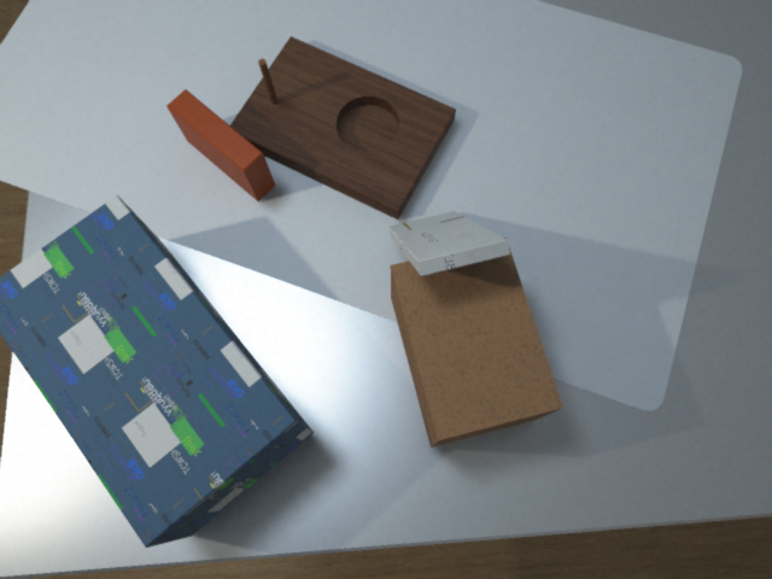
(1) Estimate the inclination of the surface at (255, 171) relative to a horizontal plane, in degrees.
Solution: 90°
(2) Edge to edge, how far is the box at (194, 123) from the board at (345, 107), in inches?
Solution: 0.2 in
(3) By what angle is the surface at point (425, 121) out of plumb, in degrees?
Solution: 90°
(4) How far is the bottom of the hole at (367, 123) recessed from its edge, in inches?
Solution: 0.4 in
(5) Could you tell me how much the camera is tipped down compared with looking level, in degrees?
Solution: 73°
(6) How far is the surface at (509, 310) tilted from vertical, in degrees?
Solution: 90°
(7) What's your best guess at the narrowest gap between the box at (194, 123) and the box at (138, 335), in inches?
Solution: 2.6 in
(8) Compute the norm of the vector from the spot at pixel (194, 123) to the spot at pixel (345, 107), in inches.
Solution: 4.2 in
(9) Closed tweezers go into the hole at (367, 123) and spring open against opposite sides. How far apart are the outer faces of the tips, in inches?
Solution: 1.7 in
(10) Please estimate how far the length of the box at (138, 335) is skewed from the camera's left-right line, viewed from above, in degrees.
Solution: 50°
